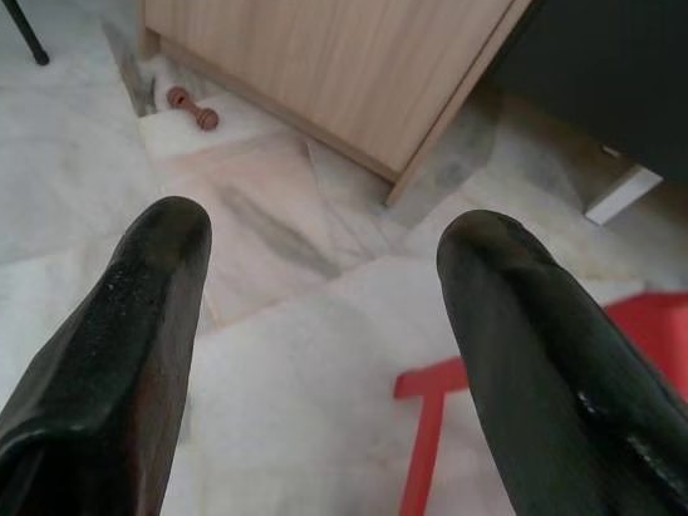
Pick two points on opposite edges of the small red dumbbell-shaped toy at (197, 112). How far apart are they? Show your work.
Actual size ≈ 11.0 cm
Opposite edges: (170, 90), (215, 126)
Apparent size = √((215 − 170)² + (126 − 90)²) = 58 px
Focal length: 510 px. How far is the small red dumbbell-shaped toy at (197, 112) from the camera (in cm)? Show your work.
Distance = focal length × actual size / apparent size = 510 × 11.0 / 58 = 96.7 cm
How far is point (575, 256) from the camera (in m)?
0.956
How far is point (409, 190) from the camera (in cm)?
96.3
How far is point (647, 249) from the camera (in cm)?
100.9
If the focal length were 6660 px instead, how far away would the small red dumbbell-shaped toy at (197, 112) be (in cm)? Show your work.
Distance = focal length × actual size / apparent size = 6660 × 11.0 / 58 = 1263.1 cm
